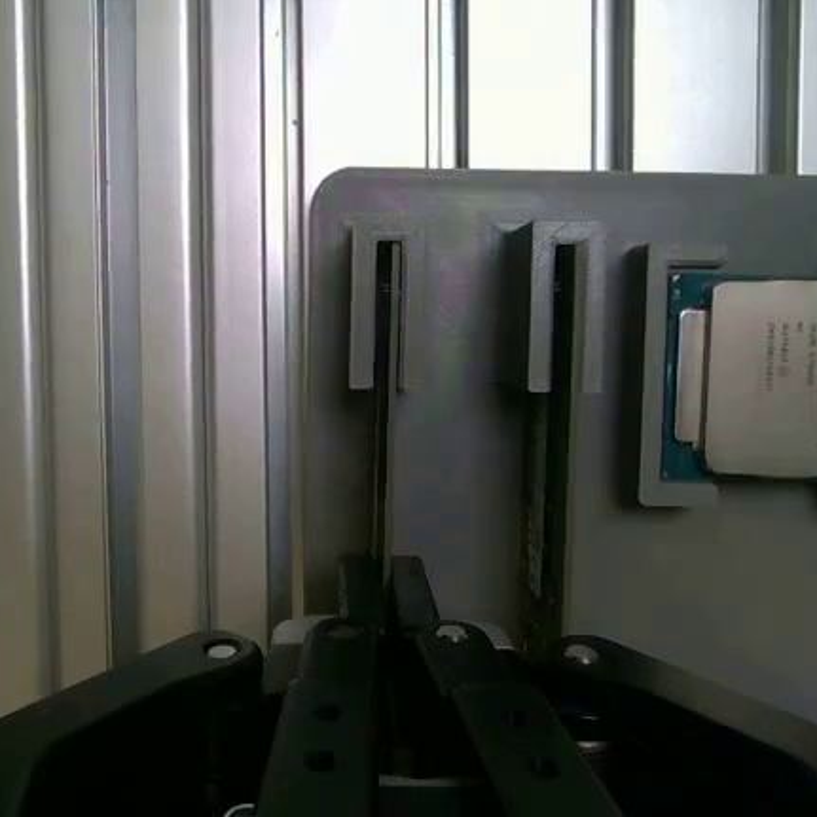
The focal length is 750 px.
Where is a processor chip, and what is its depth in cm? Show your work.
Position in the image: (797, 344)
Opposite edges: (788, 476), (799, 281)
Span in the image = sqrt((799 - 788)^2 + (476 - 281)^2) = 195 px
True span ≈ 4.2 cm
Depth = focal length * true span / span in the image = 750 * 4.2 / 195 = 16.2 cm
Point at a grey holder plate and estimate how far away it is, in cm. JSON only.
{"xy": [780, 590], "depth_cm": 17.4}
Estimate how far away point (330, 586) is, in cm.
17.8
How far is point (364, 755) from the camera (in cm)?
7.8
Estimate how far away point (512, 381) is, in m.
0.168
